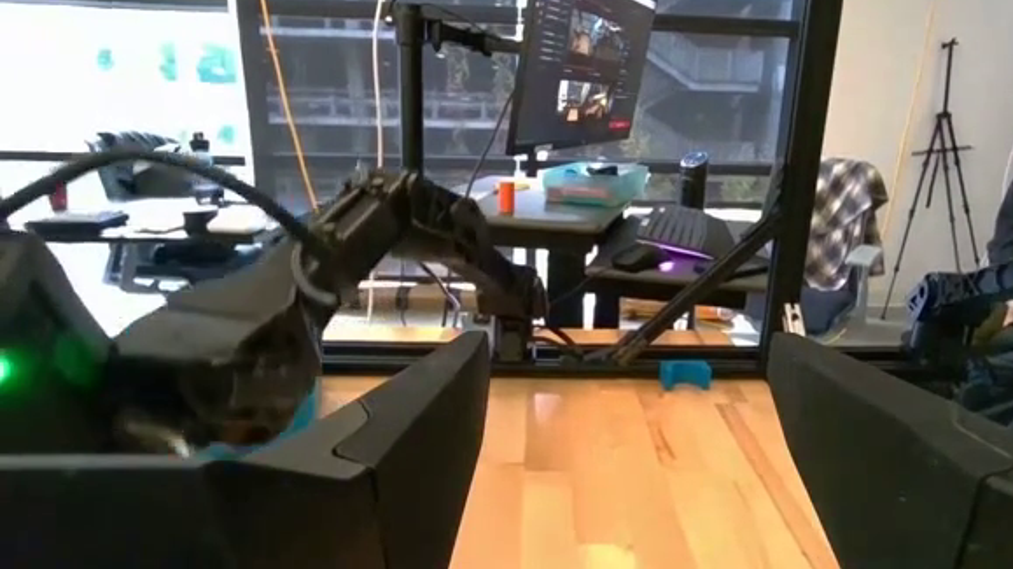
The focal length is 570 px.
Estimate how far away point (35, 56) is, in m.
3.090
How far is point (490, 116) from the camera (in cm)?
316.2
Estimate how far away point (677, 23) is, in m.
3.427
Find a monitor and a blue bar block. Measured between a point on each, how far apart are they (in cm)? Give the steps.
Monitor: at (588, 14), depth ~ 115.8 cm
Blue bar block: at (683, 372), depth ~ 75.8 cm
Gap in the image plane ~ 66.4 cm
Depth gap = 115.8 - 75.8 = 40.0 cm
Straight-line distance = sqrt(gap in the image plane**2 + depth gap**2) = sqrt(66.4**2 + 40.0**2) = 77.5 cm
